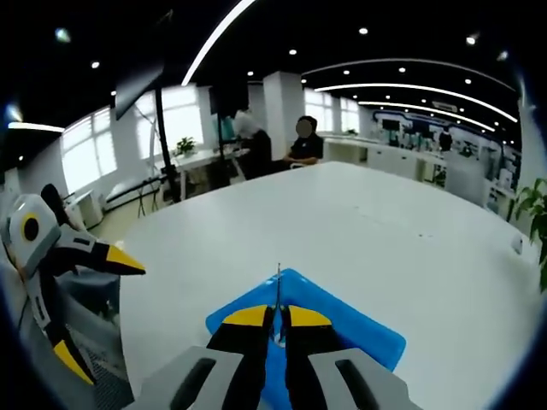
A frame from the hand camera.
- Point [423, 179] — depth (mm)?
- Approximately 2293 millimeters.
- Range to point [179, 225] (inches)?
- Approximately 18.1 inches.
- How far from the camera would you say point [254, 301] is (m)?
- Approximately 0.193 meters.
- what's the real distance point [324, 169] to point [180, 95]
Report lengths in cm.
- Approximately 402.5 centimeters.
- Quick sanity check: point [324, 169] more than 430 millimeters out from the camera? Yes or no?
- Yes.
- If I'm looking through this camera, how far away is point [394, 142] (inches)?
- Approximately 160.4 inches.
